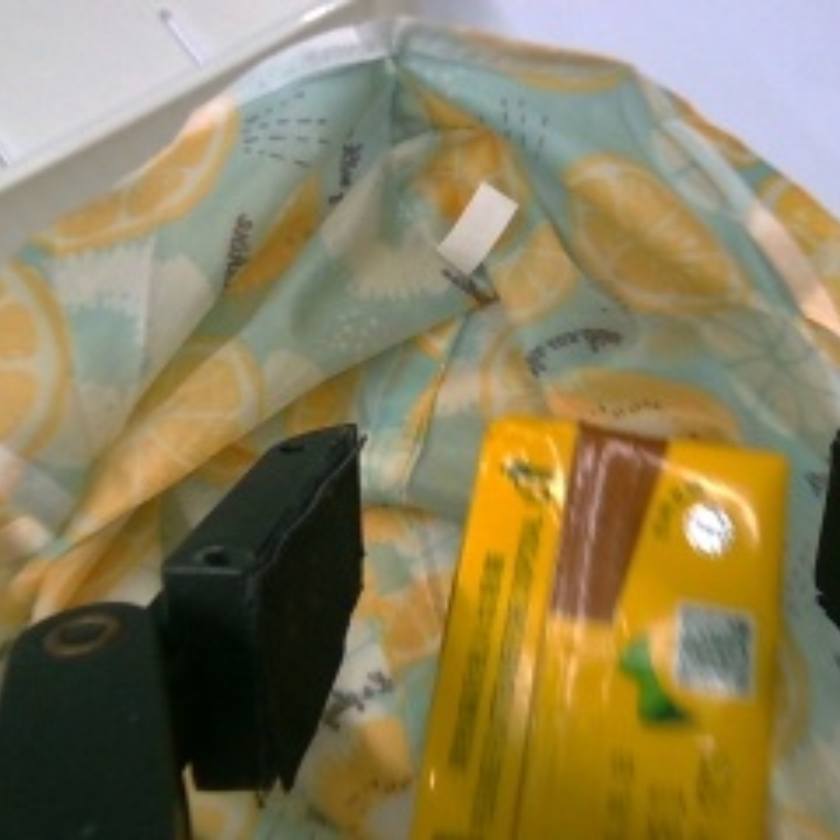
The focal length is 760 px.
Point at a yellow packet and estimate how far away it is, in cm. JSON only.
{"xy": [614, 645], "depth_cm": 9.2}
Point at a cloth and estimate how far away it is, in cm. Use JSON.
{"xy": [127, 404], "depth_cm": 14.5}
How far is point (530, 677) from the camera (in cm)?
9.2
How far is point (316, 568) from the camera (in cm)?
8.1
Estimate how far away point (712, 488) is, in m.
0.096
